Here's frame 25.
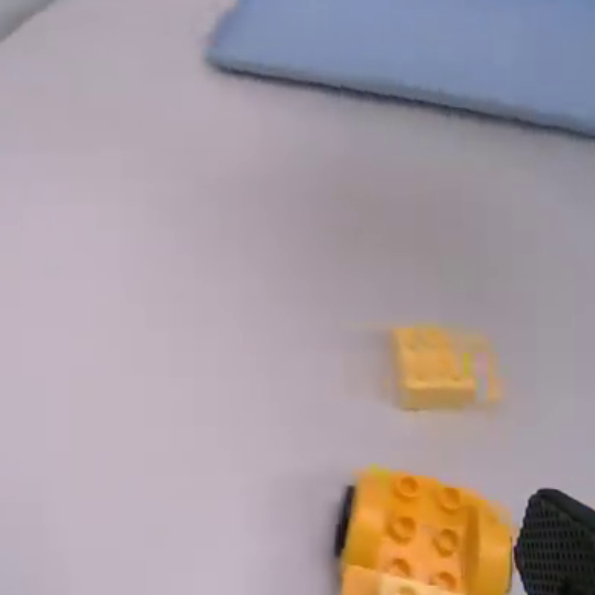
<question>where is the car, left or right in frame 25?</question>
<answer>right</answer>
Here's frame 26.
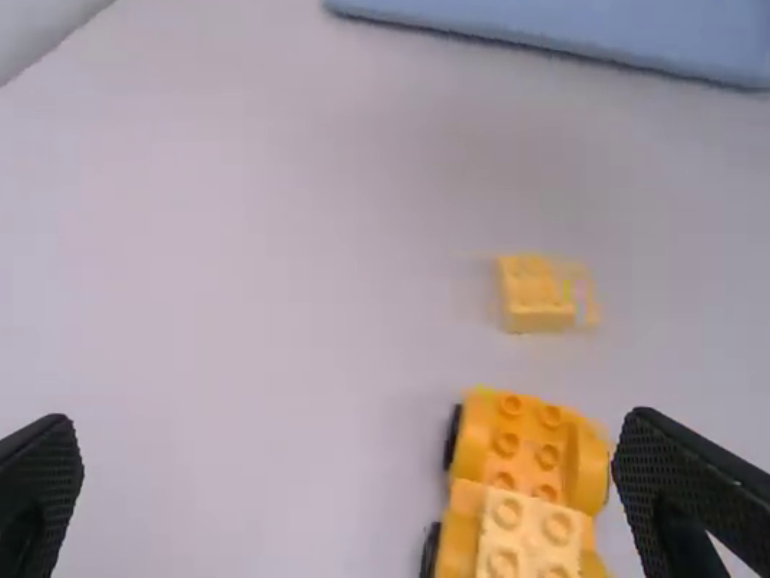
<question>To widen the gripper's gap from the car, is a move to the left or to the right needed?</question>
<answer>left</answer>
